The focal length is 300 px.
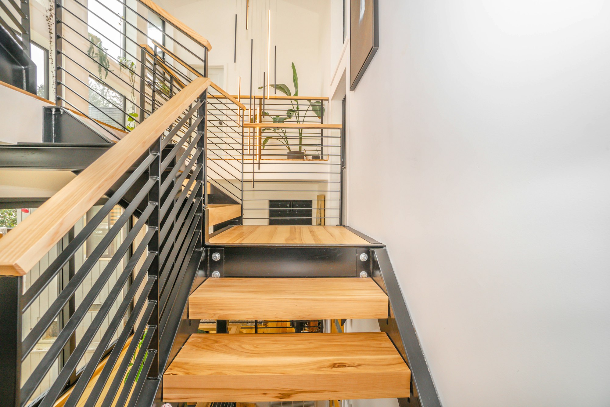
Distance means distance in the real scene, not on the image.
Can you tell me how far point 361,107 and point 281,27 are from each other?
212 inches

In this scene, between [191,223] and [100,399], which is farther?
[100,399]

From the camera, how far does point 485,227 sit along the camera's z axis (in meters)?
0.78

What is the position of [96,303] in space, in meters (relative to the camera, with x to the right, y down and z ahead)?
(-2.88, 1.38, 4.08)

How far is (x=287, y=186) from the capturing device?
20.2 ft

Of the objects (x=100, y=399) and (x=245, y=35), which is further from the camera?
(x=245, y=35)

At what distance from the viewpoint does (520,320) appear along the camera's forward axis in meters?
0.66

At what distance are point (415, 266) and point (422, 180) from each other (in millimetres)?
350

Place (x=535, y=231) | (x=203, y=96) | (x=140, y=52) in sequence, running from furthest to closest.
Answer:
1. (x=140, y=52)
2. (x=203, y=96)
3. (x=535, y=231)

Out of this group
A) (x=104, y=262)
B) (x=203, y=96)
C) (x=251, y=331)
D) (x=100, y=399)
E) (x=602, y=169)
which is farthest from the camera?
(x=251, y=331)

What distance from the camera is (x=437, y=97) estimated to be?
1.04 meters

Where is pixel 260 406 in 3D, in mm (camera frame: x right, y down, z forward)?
(-918, 4224, 6156)

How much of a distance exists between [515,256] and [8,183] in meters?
2.33

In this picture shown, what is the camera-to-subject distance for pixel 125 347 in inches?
139

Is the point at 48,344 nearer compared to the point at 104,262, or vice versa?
the point at 48,344

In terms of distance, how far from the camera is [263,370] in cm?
101

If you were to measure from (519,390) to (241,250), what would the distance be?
1208mm

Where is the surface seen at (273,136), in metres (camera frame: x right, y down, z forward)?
(-0.65, -1.41, 6.18)

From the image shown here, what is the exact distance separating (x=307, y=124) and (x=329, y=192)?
1.60 meters

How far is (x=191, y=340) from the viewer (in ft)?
3.99

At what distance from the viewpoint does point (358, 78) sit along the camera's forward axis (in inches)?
93.5

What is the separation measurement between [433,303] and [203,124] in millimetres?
1324

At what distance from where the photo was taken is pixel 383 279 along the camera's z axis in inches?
56.2
